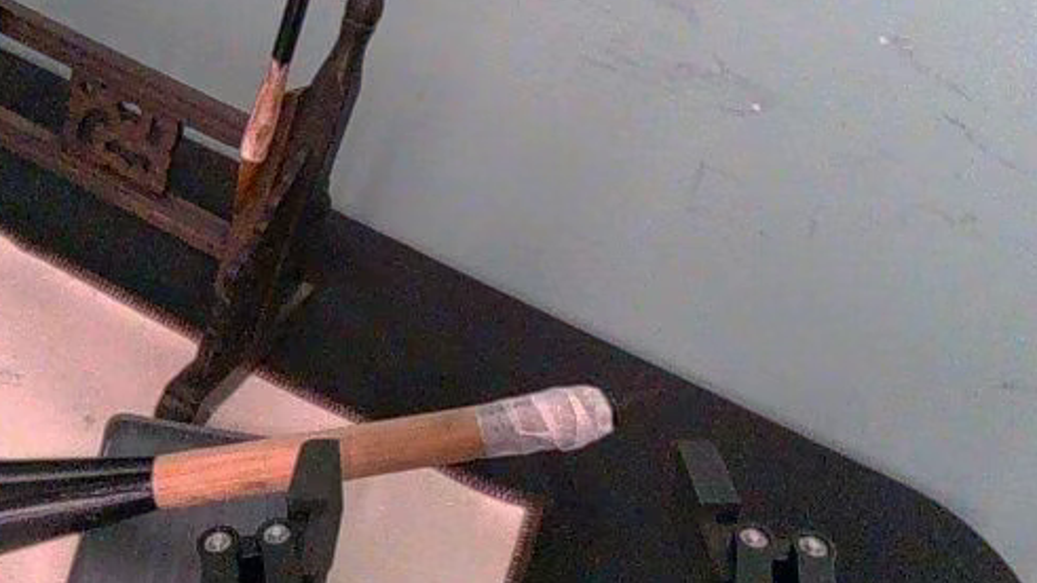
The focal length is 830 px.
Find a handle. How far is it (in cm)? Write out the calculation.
Position in the image: (571, 415)
Edge pixels: (153, 478), (611, 412)
Size in pixels = sqrt((611 - 153)^2 + (478 - 412)^2) = 463 px
Real size ≈ 11.5 cm
Distance from the camera = focal length * real size / size in pixels = 830 * 11.5 / 463 = 20.6 cm
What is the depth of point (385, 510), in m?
0.31
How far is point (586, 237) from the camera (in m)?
0.47
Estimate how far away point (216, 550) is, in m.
0.13
